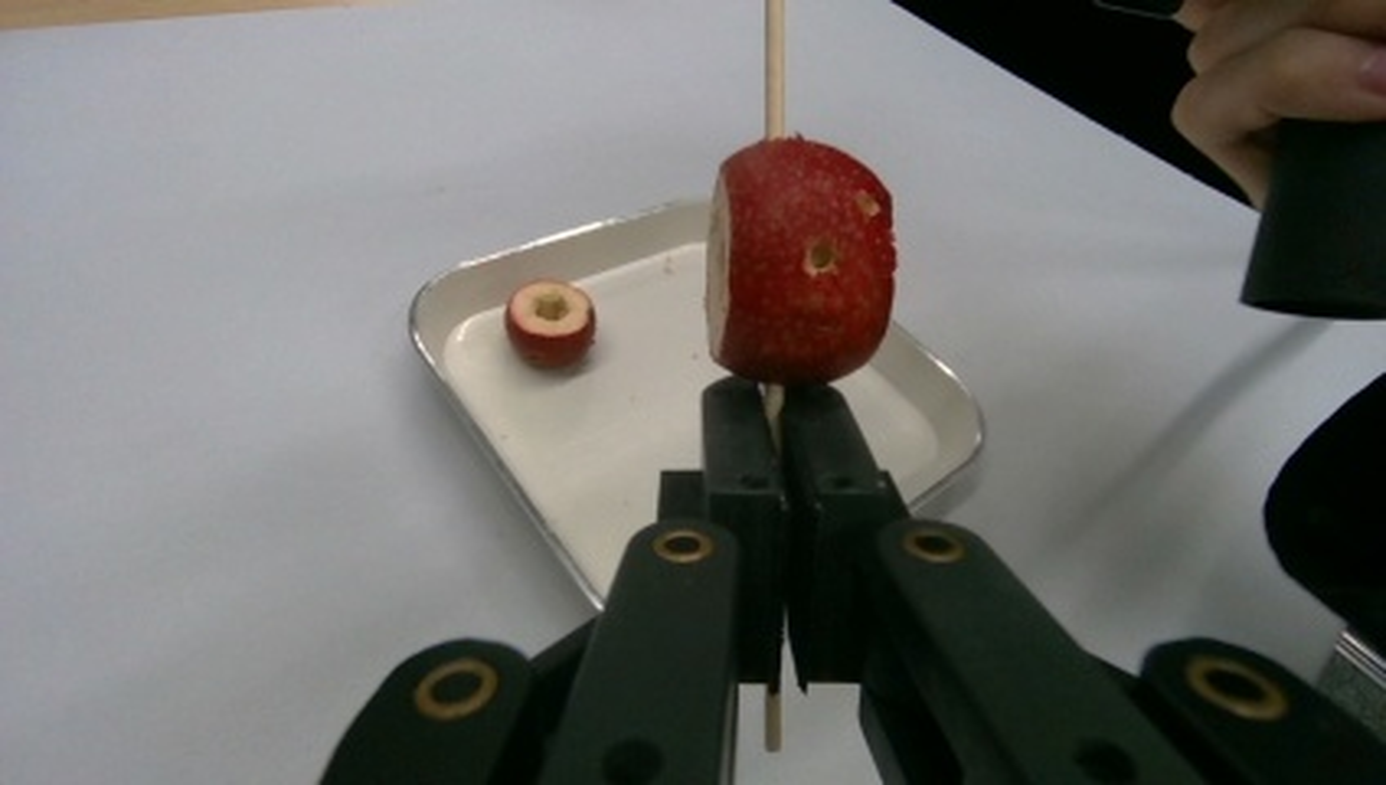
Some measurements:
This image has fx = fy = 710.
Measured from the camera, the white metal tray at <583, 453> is 214 mm away.
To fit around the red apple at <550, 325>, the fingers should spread 27 mm.
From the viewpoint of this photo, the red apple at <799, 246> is 106 mm away.
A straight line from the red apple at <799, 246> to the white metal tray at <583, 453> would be 125 mm long.
